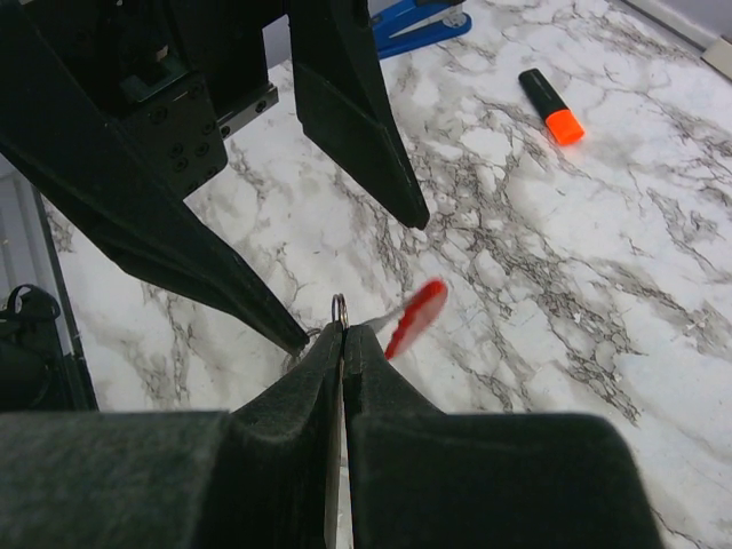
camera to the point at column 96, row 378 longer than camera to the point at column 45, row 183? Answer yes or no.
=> Yes
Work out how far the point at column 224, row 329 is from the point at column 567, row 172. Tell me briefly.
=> 363 mm or so.
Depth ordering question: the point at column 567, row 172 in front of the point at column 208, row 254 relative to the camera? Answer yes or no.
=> No
